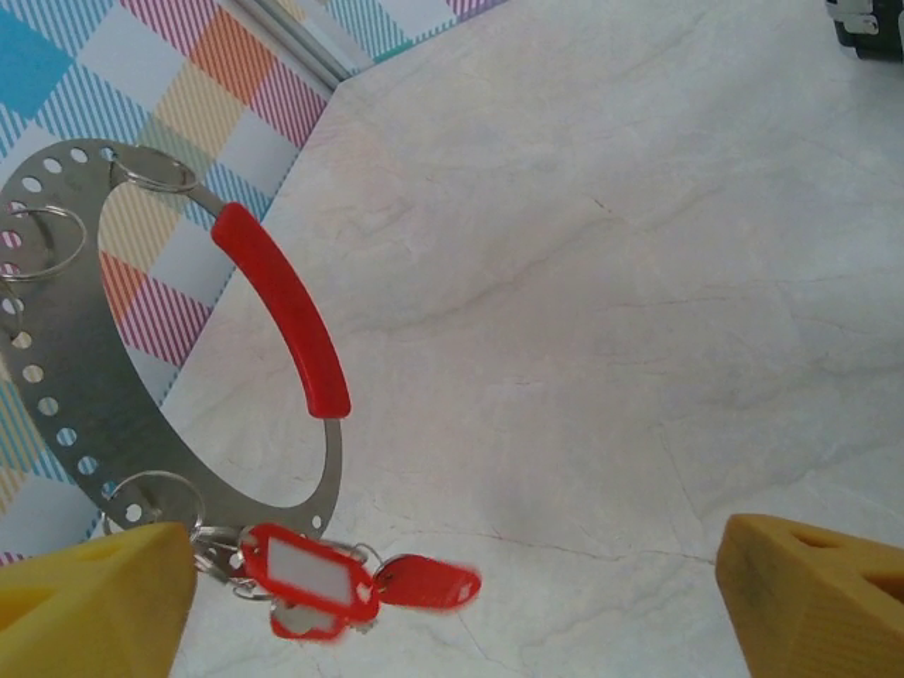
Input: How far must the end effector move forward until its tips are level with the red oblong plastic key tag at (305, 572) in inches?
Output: 1.6 inches
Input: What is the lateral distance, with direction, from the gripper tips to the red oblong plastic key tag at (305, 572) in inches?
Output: left: 1.6 inches
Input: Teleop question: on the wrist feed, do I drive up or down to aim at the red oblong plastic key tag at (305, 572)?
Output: down
